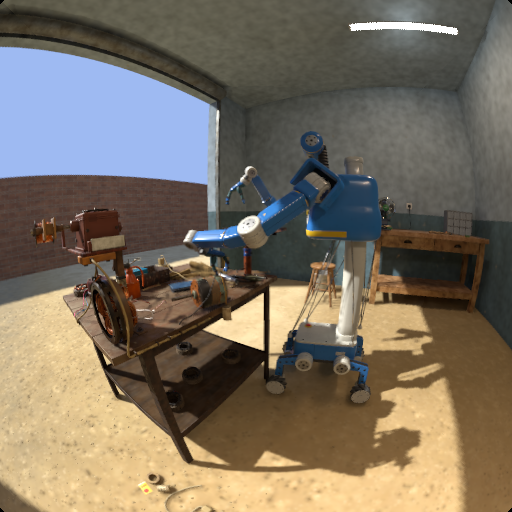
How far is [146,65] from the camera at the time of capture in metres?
1.568

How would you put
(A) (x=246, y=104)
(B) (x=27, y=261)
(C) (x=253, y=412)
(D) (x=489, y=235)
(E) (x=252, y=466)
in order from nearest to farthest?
(E) (x=252, y=466)
(C) (x=253, y=412)
(D) (x=489, y=235)
(A) (x=246, y=104)
(B) (x=27, y=261)

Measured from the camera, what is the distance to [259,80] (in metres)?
2.394

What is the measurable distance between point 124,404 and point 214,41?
3290 mm

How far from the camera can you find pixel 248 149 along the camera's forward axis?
3.437 m

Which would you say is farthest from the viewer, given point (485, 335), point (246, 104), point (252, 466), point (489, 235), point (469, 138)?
point (246, 104)

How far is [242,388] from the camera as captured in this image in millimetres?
1136

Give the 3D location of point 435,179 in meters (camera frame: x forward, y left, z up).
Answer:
(2.067, -2.407, 1.026)

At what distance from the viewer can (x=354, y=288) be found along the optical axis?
99.2cm

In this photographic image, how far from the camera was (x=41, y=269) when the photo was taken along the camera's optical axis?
3.766 meters

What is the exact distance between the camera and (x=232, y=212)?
3.325 meters

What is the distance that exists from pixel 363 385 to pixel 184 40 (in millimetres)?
3382

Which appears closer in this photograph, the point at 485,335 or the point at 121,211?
the point at 485,335

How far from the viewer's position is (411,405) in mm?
789

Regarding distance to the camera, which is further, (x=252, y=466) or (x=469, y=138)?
(x=469, y=138)

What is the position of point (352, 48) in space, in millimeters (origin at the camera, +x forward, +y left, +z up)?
(1475, -1105, 2377)

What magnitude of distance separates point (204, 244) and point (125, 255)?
21.544 ft

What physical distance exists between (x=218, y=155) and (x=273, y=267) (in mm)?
1964

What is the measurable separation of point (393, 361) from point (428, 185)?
234.3 cm

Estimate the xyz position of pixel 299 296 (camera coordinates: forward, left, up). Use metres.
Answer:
(2.684, -0.554, -0.516)

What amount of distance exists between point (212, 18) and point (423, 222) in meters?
3.434

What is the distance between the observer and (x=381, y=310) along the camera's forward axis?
6.837 ft

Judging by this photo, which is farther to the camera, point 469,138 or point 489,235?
point 469,138
